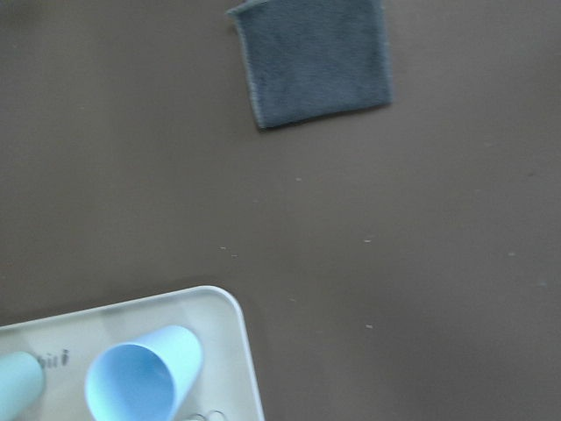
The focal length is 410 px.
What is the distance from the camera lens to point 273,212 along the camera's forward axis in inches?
14.88

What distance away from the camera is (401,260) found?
360 millimetres

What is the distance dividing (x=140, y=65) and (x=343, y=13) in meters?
0.199

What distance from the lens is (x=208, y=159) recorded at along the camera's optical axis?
388mm

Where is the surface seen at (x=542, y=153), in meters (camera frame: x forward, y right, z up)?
(0.341, 0.220, 0.047)

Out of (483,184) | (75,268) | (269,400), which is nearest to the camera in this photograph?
(483,184)

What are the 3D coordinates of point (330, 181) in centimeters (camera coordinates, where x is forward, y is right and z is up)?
(37.0, 4.4, 2.5)

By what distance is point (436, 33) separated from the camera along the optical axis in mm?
354

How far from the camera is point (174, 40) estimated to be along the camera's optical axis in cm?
39.1

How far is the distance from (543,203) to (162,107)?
0.354 metres

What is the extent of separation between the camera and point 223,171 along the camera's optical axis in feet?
1.264

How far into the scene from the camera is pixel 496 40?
346 mm

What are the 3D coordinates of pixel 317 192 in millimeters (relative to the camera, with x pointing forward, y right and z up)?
(372, 33, 15)

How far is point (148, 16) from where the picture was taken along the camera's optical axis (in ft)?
1.298

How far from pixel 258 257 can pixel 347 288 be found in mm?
87

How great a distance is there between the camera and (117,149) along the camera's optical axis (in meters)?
0.402

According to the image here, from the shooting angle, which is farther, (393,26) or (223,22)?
(223,22)

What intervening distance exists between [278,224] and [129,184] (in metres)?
0.154

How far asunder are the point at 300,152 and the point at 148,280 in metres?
0.193

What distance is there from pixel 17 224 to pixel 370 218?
35.9cm

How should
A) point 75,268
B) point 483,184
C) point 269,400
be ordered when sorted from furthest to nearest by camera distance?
point 75,268 → point 269,400 → point 483,184

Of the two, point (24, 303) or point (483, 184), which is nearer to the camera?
point (483, 184)

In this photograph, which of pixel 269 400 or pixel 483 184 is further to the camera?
pixel 269 400
